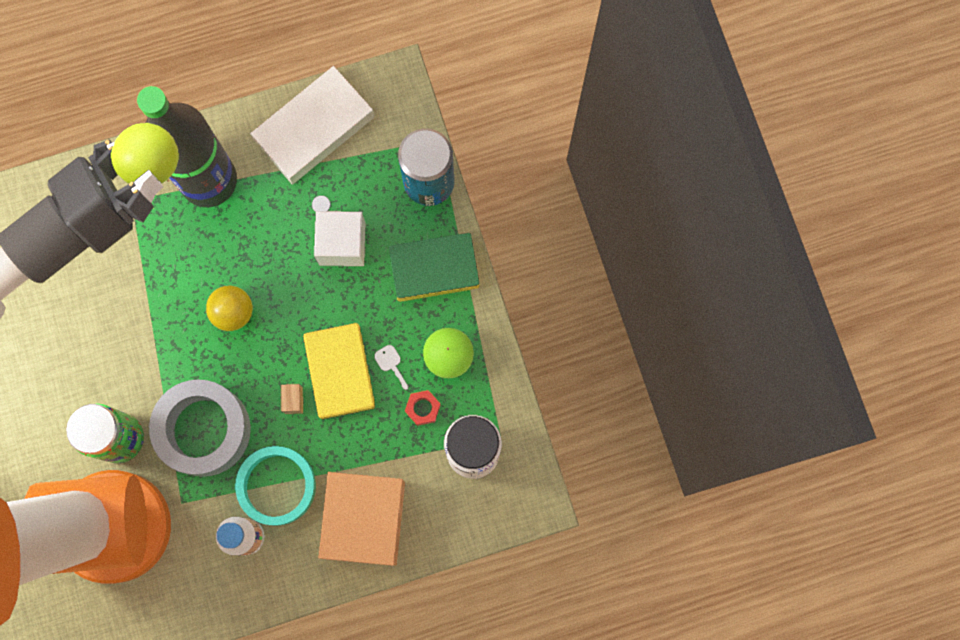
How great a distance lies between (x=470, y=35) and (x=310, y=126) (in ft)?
3.243

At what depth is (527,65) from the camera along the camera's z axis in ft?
8.506

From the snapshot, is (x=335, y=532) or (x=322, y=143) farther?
(x=322, y=143)

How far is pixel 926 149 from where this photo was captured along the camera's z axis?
2563 mm

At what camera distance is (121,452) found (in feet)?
5.163

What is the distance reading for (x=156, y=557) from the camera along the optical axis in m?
1.594

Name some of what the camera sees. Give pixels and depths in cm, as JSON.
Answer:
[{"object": "cube", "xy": [339, 238], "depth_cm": 163.3}]

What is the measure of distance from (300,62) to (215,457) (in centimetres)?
120.6

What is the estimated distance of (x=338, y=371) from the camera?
163.6 centimetres

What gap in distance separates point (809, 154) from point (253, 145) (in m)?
1.265

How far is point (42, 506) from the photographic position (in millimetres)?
1285

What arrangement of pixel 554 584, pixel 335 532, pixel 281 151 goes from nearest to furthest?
1. pixel 335 532
2. pixel 281 151
3. pixel 554 584

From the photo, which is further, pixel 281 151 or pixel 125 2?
pixel 125 2

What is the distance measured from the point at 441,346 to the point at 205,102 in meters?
1.179

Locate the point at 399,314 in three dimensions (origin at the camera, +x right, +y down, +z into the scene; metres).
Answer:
(-0.102, -0.007, 1.674)

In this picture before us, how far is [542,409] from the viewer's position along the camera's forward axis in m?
2.472

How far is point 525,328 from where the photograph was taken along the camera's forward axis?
2499 mm

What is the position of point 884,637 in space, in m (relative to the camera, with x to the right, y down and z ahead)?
(0.737, 0.578, 2.398)
